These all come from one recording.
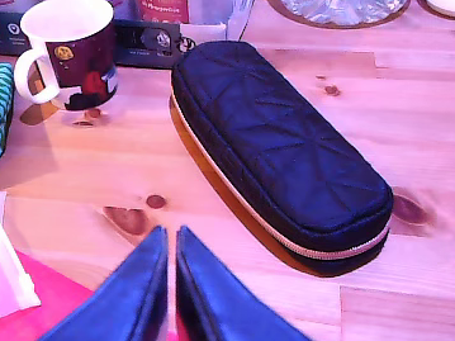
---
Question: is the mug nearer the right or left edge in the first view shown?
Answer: left

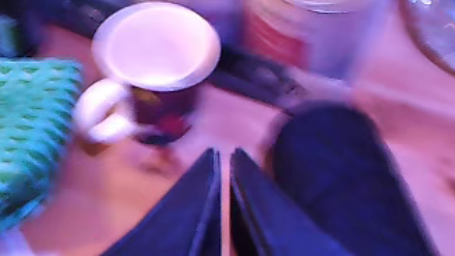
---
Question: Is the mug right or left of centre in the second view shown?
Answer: left

